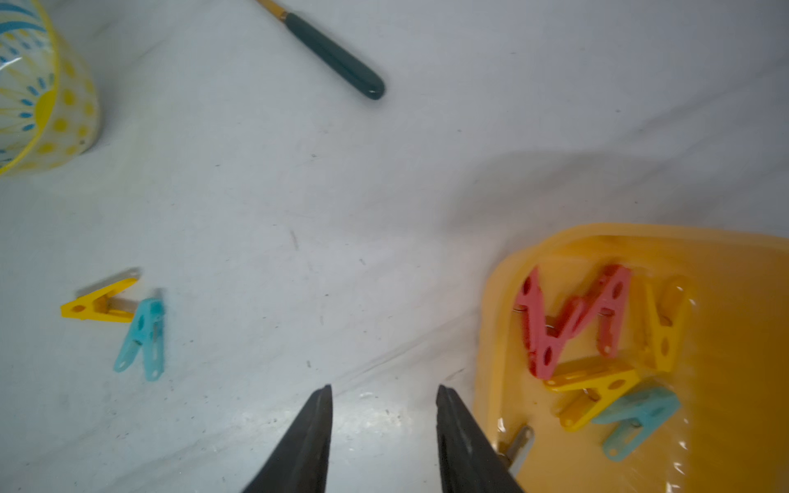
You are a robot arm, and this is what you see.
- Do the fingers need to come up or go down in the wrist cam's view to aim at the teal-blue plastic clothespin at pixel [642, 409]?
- down
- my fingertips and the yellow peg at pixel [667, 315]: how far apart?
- 0.208 m
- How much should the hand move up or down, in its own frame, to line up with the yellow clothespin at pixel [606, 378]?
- down: 0.063 m
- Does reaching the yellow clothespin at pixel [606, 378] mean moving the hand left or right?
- right
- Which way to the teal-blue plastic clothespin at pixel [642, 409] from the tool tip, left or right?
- right
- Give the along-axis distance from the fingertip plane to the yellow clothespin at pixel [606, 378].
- 0.062 m
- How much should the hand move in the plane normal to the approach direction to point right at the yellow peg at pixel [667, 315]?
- right: 0.187 m, down: 0.033 m
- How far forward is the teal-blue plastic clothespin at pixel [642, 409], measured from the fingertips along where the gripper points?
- 0.058 m
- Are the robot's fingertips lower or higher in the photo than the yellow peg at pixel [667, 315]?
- lower
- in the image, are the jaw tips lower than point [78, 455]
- no
